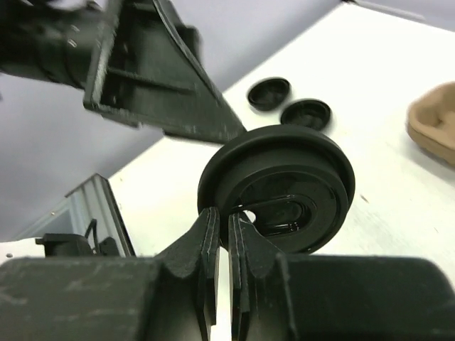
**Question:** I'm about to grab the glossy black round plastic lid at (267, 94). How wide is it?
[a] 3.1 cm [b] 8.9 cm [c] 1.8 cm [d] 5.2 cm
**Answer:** b

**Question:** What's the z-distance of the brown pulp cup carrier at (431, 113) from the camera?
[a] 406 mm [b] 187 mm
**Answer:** a

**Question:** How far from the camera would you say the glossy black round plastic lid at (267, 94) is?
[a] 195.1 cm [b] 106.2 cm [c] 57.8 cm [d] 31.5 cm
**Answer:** c

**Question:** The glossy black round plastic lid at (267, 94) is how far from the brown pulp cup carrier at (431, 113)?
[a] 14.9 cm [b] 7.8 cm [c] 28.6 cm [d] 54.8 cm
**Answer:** c

